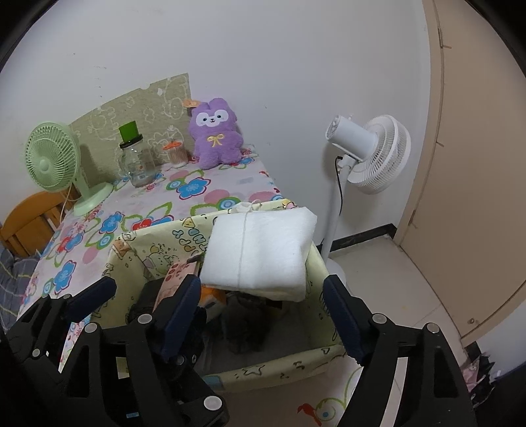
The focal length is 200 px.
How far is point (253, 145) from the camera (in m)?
0.654
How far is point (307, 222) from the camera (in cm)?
14.4
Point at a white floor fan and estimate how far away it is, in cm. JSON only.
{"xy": [377, 148], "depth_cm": 50.9}
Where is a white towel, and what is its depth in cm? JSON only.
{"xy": [256, 252], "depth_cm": 14.3}
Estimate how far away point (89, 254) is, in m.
0.309
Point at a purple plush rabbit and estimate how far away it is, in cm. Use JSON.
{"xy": [212, 123], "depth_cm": 48.1}
